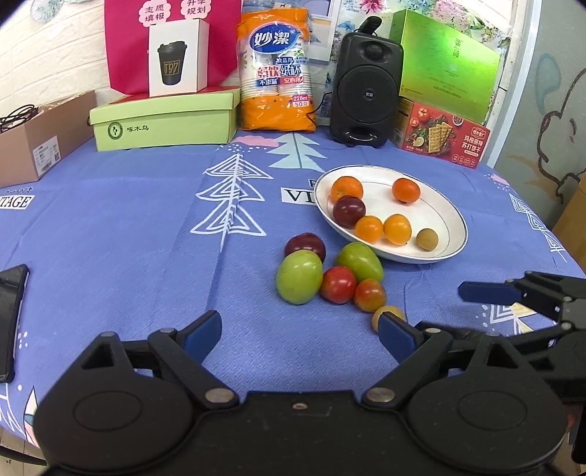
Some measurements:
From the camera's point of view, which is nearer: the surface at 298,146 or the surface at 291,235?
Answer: The surface at 291,235 is nearer.
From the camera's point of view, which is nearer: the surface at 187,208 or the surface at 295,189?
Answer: The surface at 187,208 is nearer.
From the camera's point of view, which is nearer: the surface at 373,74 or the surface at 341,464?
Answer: The surface at 341,464 is nearer.
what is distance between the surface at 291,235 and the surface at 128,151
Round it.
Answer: That's roughly 35 centimetres.
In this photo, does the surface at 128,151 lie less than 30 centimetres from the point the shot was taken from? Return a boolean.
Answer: False
